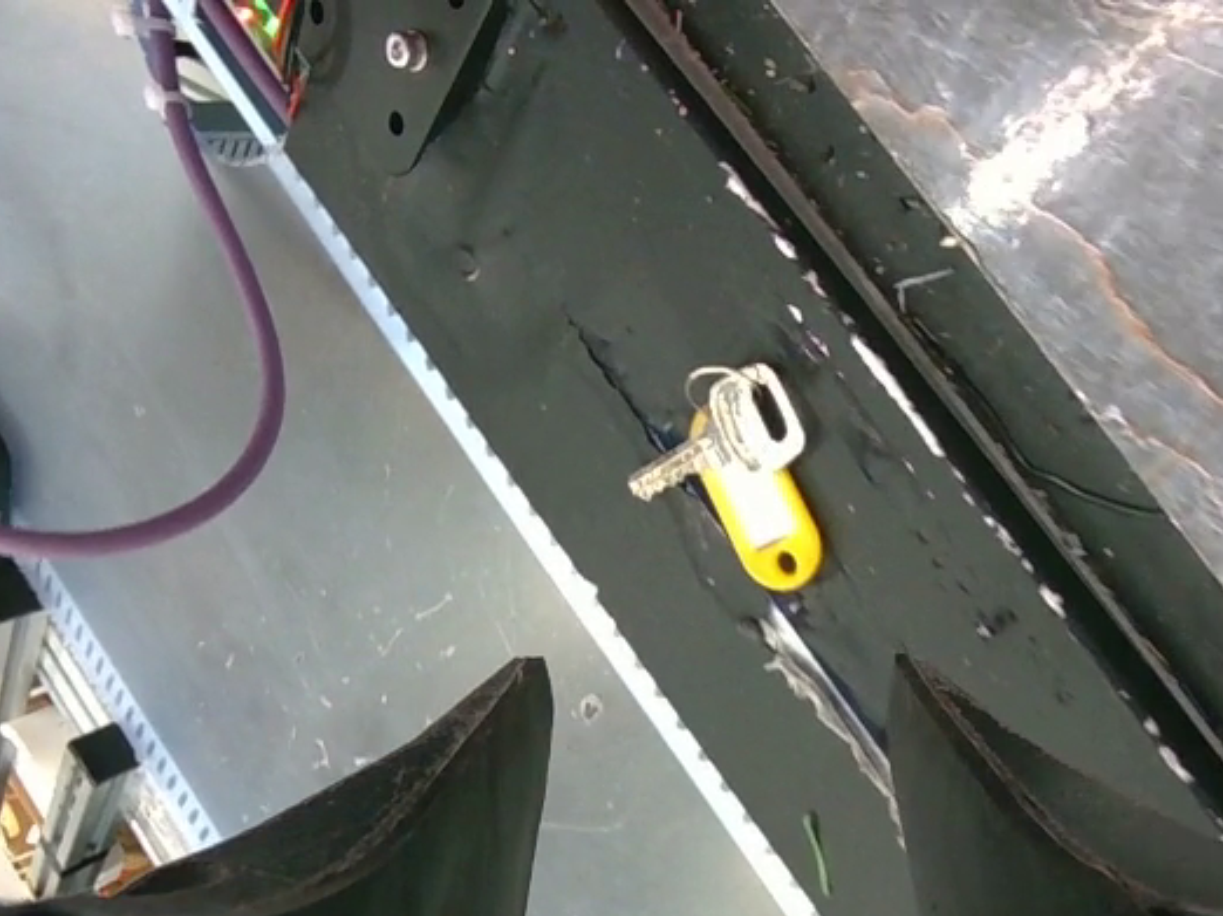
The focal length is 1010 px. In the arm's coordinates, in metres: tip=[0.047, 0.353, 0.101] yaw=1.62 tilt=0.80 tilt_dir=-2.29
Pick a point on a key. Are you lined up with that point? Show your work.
Key: pixel (753, 434)
Where the gripper would land if lowered vertically: (969, 524)
Error right in the image ≈ -0.052 m
Error up in the image ≈ 0.015 m
Image right, in the arm's axes = (cos(yaw), sin(yaw)) = (cos(1.62), sin(1.62)) = (-0.049, 0.999)
Image up, in the arm's axes = (-sin(yaw), cos(yaw)) = (-0.999, -0.049)
Move = error right * image right + error up * image up = -0.052 * (-0.049, 0.999) + 0.015 * (-0.999, -0.049) = (-0.012, -0.053) m
New position = tip + move = (0.047, 0.353) + (-0.012, -0.053) = (0.035, 0.300) m
Distance to move = sqrt((-0.012)^2 + (-0.053)^2) = 0.054 m
Lined up (within 0.02 m)? 0.054 >= 0.02, so no
